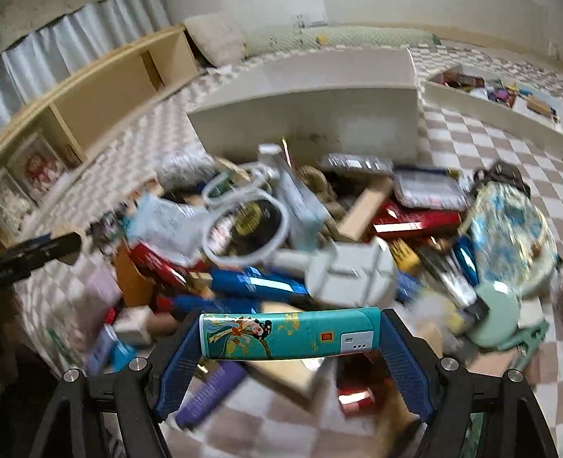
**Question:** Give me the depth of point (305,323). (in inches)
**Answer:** about 4.0 inches

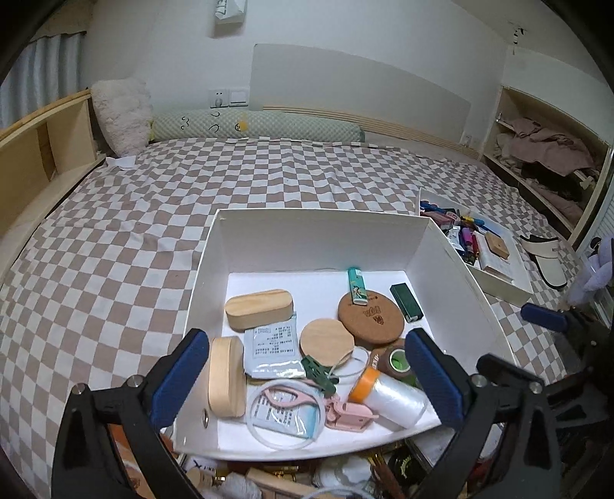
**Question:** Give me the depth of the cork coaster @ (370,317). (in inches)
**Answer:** about 11.7 inches

